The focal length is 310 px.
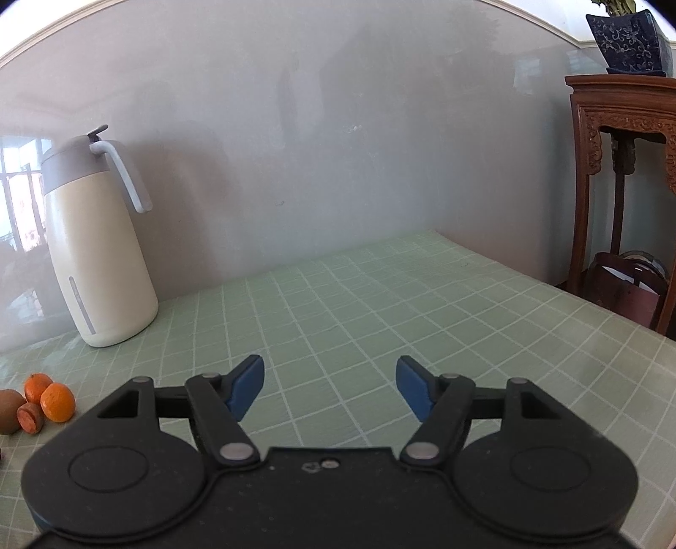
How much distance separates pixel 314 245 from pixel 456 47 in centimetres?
50.3

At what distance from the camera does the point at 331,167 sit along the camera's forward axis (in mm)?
480

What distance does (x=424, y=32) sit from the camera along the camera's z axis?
0.435m

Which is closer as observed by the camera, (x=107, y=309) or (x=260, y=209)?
(x=107, y=309)

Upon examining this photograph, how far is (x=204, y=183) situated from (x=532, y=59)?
2.736ft

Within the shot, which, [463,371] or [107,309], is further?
[107,309]

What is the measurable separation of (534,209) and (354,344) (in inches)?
26.12

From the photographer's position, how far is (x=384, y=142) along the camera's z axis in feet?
1.613

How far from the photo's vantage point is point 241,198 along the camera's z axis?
0.453m

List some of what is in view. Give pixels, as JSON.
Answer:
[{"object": "blue pot", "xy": [629, 38]}, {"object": "dark wooden stand", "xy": [621, 168]}]

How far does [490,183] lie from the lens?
1.914 feet

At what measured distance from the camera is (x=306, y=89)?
0.424 m

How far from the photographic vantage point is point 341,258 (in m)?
0.479

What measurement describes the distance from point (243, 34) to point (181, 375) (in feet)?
1.598

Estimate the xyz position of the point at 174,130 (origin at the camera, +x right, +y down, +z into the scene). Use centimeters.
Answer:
(-23.2, -23.4, 38.6)

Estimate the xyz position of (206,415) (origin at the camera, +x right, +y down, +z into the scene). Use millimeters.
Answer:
(-30, 31, 69)

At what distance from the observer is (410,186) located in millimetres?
532

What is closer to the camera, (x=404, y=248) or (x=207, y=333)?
(x=207, y=333)
